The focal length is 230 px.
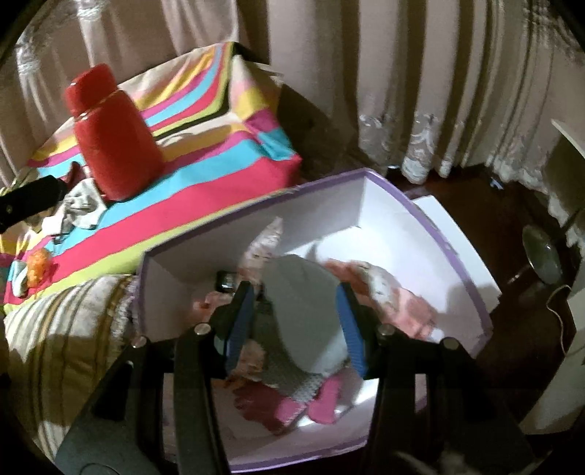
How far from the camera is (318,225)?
12.29 inches

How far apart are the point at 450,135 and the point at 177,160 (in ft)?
3.436

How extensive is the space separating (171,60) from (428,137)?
96.9 centimetres

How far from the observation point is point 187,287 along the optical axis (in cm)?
29.1

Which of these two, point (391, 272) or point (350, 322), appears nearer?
point (350, 322)

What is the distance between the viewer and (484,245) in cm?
85.7

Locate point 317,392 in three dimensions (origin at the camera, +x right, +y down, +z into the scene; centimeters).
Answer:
(2.2, 16.1, 17.8)

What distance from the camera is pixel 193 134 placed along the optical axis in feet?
1.312

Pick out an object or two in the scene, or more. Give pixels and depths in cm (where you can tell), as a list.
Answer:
- striped cushion (55,347)
- pale grey cloth (304,303): 20.5 cm

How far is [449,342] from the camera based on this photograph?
62mm

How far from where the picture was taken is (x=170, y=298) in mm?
236

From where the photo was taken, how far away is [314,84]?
56.4 centimetres

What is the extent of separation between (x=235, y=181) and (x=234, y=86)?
20.5cm

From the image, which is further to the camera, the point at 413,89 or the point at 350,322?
the point at 413,89

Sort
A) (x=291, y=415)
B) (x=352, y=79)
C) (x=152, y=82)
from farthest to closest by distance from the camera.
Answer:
(x=352, y=79)
(x=152, y=82)
(x=291, y=415)

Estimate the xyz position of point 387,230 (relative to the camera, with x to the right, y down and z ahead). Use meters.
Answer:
(0.122, 0.003, 0.284)

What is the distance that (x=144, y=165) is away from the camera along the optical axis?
0.947 ft

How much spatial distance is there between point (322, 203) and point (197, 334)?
232mm
